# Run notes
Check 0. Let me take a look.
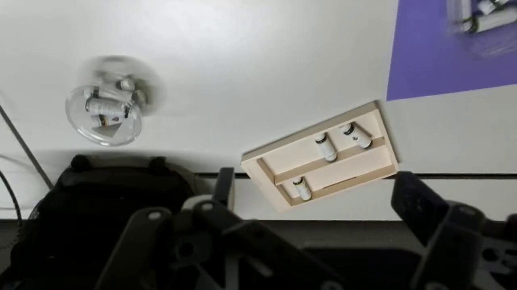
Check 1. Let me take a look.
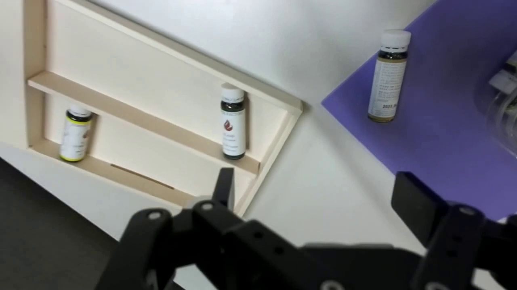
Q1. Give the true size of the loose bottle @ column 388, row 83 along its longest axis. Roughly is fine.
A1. 83mm.

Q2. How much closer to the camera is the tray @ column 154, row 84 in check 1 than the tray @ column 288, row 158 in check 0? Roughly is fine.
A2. 336mm.

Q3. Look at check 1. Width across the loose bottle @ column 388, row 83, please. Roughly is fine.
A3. 25mm.

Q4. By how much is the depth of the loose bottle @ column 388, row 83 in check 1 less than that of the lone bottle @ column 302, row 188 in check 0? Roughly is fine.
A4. 399mm.

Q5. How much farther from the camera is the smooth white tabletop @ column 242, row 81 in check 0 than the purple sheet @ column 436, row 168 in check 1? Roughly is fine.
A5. 202mm.

